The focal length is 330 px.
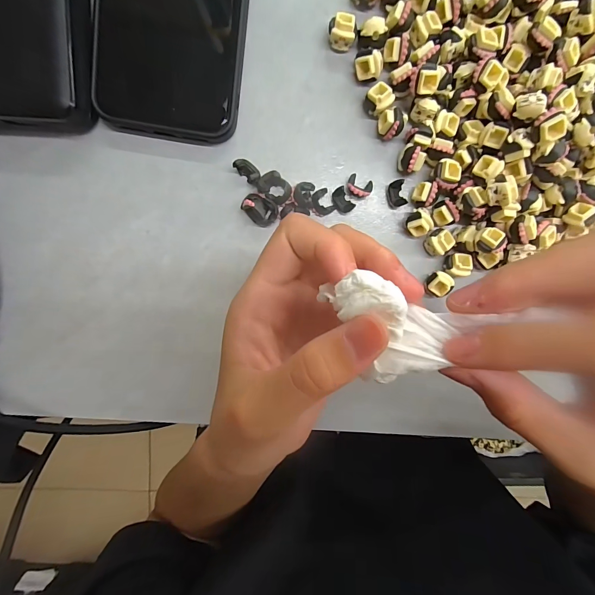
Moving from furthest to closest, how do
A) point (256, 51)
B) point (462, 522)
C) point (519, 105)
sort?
1. point (462, 522)
2. point (256, 51)
3. point (519, 105)

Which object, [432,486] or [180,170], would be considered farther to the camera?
[432,486]

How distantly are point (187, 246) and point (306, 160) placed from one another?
0.091 metres

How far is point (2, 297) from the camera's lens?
0.683 feet

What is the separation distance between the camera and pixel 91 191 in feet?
0.670

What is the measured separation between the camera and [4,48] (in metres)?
0.170

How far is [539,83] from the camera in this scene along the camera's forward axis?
17.2 cm

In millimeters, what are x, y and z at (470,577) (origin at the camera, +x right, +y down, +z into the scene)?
(119, 191, 217)

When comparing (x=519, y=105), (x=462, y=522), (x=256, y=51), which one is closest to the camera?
(x=519, y=105)

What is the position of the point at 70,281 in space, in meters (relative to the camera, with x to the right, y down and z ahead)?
(-0.137, -0.010, 0.209)

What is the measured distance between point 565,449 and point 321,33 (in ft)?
0.785

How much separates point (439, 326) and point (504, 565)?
21.2cm

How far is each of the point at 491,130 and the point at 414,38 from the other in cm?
7.1

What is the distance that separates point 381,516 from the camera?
0.839 ft

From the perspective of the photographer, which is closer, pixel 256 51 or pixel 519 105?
pixel 519 105

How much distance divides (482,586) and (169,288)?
283mm

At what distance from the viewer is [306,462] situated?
0.278 m

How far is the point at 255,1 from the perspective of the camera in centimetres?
19.1

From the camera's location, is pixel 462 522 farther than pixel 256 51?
Yes

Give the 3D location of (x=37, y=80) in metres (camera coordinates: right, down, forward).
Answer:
(-0.130, -0.110, 0.173)

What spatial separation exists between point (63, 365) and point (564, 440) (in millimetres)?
262

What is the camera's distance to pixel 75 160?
201 mm

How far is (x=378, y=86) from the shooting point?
7.31 inches
